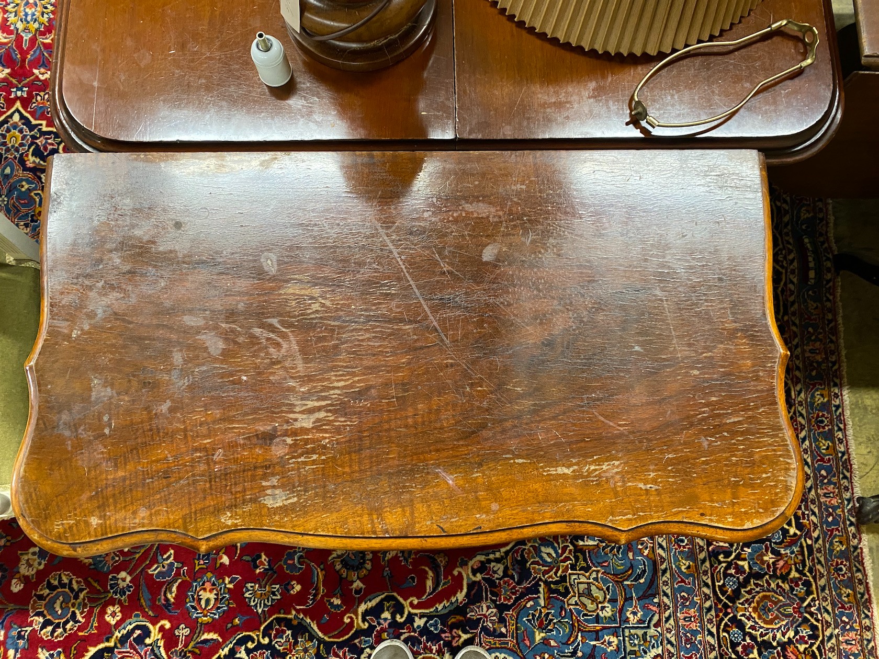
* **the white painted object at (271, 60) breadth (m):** 0.034
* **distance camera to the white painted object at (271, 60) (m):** 0.891
